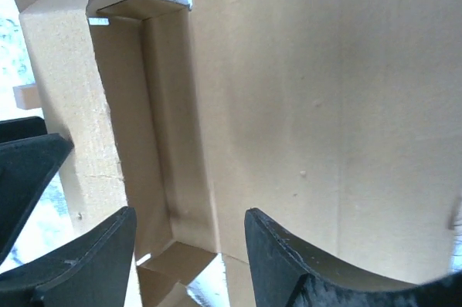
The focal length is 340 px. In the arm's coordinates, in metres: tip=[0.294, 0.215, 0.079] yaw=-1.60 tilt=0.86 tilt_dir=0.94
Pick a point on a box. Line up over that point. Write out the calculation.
Box: pixel (278, 101)
Where the gripper would land: (278, 166)
Offset right in the picture ≈ -0.004 m
Offset up in the picture ≈ 0.038 m
Picture right, in the arm's axes = (cos(yaw), sin(yaw)) = (cos(-1.60), sin(-1.60)) = (-0.029, -1.000)
Picture up, in the arm's axes = (-sin(yaw), cos(yaw)) = (1.000, -0.029)
Move = offset right · picture right + offset up · picture up = -0.004 · (-0.029, -1.000) + 0.038 · (1.000, -0.029) = (0.038, 0.003) m
Target = tip + move = (0.294, 0.215) + (0.038, 0.003) = (0.332, 0.218) m
Length of the move = √(0.038² + 0.003²) = 0.038 m
Lined up before the move (within 0.02 m)? 0.038 ≥ 0.02, so no
